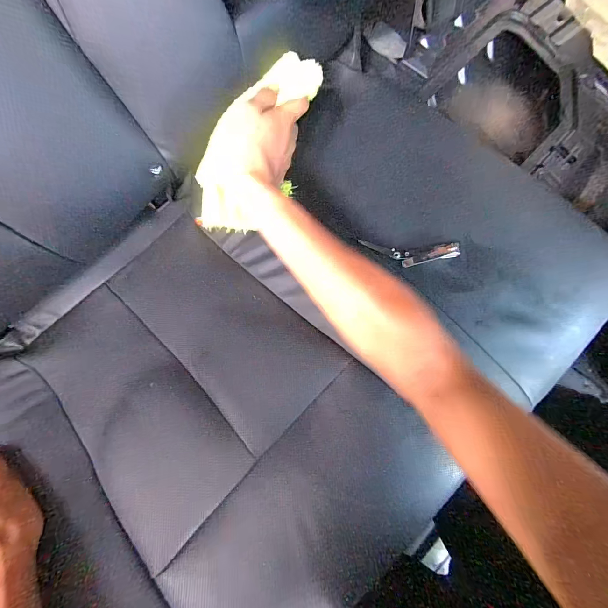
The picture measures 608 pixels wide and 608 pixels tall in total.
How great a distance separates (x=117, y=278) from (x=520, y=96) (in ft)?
2.648

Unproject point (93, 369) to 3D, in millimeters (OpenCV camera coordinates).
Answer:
(-254, 79, 367)

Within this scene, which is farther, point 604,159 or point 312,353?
point 604,159

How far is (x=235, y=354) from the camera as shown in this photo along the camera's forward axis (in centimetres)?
36.7

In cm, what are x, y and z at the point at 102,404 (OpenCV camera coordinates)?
(-23.8, 11.8, 35.8)

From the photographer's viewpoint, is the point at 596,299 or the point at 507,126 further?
the point at 507,126

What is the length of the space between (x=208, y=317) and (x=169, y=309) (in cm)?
5.2

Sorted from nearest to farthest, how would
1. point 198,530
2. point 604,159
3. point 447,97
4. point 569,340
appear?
1. point 198,530
2. point 569,340
3. point 447,97
4. point 604,159

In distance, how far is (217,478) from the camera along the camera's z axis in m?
0.332

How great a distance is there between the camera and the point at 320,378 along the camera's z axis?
35.8cm

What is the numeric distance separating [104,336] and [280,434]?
24.8 centimetres

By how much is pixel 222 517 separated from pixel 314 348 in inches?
7.99

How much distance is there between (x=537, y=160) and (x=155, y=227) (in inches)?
26.32

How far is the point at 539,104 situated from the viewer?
1.967 feet

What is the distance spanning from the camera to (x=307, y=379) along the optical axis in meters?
0.360

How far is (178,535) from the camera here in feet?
1.037

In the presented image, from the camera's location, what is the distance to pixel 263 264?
1.257 feet

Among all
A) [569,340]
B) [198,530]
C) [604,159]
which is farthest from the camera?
[604,159]

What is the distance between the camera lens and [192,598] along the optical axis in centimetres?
29.8

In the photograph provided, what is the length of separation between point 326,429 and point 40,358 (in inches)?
14.10

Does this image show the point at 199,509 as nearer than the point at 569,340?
Yes

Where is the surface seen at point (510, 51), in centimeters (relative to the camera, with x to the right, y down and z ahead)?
(40.3, -49.4, 59.5)

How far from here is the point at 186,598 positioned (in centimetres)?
29.9
